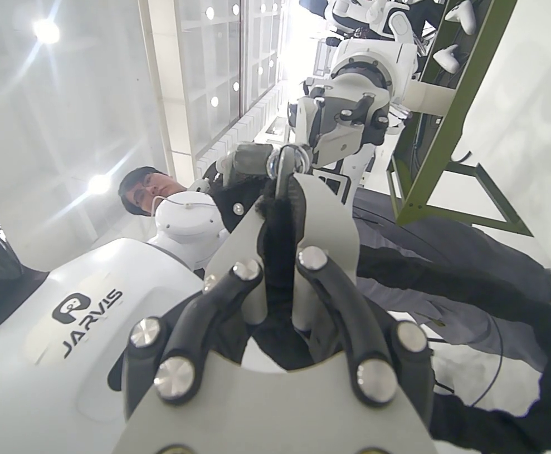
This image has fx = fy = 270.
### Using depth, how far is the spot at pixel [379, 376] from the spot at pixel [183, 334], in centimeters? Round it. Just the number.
5

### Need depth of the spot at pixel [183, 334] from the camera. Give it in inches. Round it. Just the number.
3

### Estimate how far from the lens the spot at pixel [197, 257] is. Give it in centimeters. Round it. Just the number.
41

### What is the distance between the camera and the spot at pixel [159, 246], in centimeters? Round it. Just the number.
40

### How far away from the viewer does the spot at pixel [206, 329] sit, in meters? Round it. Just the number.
0.08

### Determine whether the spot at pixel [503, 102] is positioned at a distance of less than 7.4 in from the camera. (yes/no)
no

